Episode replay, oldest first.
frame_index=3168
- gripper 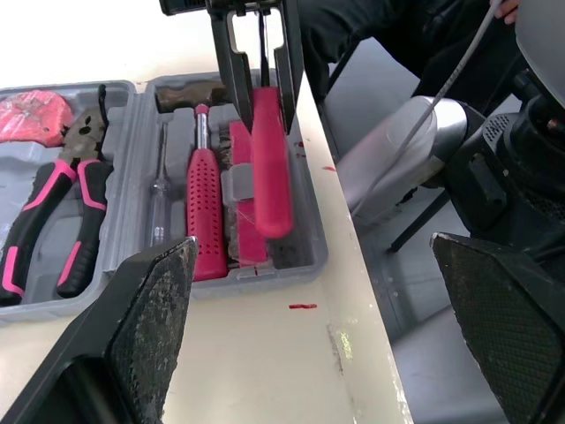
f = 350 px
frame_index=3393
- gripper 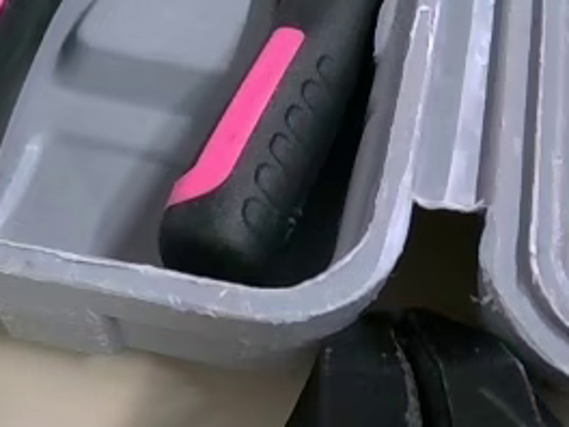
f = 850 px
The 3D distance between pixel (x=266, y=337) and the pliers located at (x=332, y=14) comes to four centimetres.
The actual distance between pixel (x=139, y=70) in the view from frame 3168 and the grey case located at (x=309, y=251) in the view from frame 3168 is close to twenty-six centimetres.
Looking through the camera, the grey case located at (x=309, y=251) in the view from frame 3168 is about twenty centimetres away.
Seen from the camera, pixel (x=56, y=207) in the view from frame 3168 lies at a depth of twenty-two centimetres.
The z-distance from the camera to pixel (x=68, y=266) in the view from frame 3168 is nineteen centimetres.
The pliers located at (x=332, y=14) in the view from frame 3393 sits ten centimetres from the camera.
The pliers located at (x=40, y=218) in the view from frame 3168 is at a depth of twenty-one centimetres.
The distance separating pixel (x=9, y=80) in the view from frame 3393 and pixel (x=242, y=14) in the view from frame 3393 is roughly three centimetres.
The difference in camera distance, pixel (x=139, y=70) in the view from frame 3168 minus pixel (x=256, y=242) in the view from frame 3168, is thirteen centimetres.
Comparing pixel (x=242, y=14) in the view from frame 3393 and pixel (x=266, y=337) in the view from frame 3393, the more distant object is pixel (x=242, y=14) in the view from frame 3393.
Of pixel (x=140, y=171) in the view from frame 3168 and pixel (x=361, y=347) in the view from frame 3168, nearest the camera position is pixel (x=361, y=347) in the view from frame 3168.
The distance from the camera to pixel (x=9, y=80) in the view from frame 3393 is ten centimetres.
